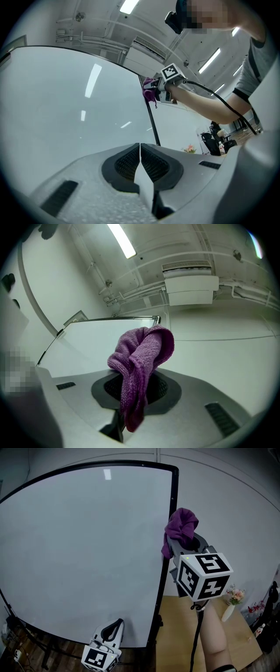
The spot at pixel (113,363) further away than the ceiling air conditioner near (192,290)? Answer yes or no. no
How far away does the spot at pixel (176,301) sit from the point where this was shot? Along the camera's viewing axis, the spot at pixel (176,301) is 109 centimeters out.
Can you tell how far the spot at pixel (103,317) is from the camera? The spot at pixel (103,317) sits 191 centimeters from the camera.
